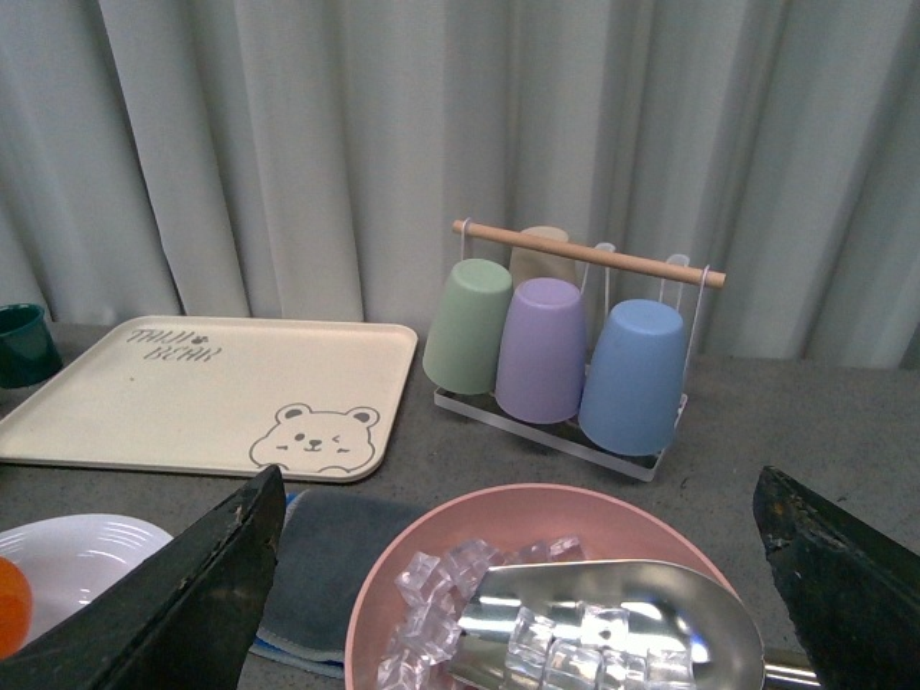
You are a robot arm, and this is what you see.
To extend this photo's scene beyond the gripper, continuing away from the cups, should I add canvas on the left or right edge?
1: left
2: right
1
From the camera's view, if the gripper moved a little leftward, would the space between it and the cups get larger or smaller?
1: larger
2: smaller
1
